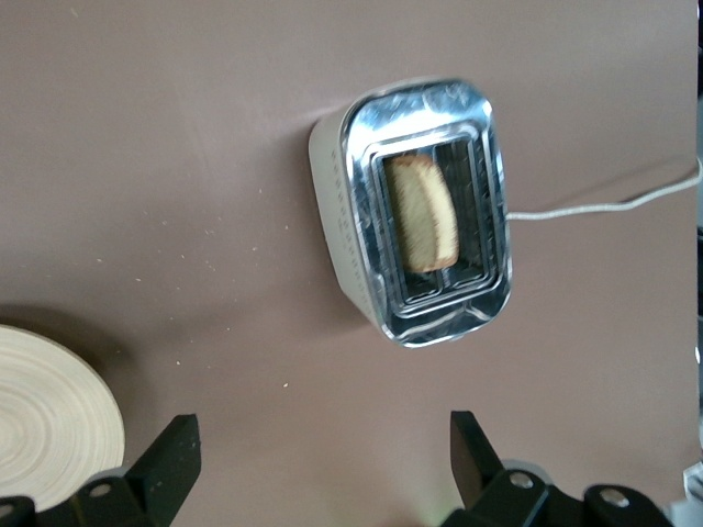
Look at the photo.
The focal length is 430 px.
Does the bread at 423,214 appear closer to the camera than pixel 620,373 in this picture?
Yep.
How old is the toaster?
Can't tell from the photo.
Give the 3D distance separating the bread at 423,214 and pixel 31,259.
About 0.434 meters.
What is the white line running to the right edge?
It is a power cord.
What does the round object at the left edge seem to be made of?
It seems to be made of pale wood or a woven material.
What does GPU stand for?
Graphics processing unit.
